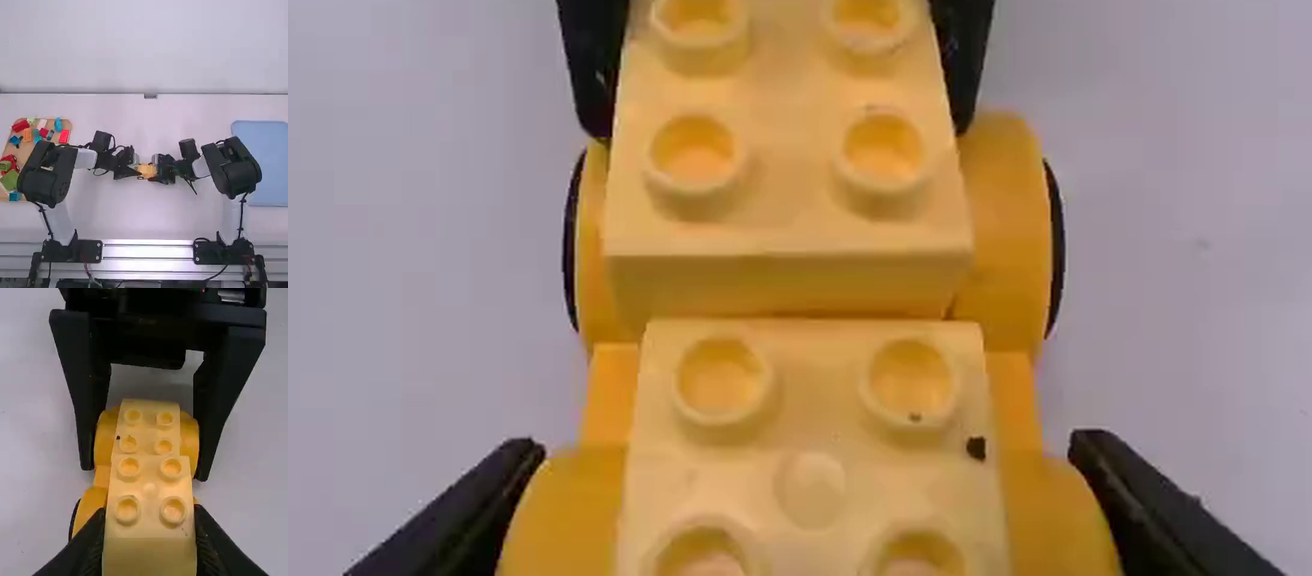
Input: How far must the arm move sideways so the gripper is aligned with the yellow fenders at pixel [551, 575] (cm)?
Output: Left: 2.2 cm.
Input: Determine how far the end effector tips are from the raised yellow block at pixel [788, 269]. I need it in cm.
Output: 3.3 cm.
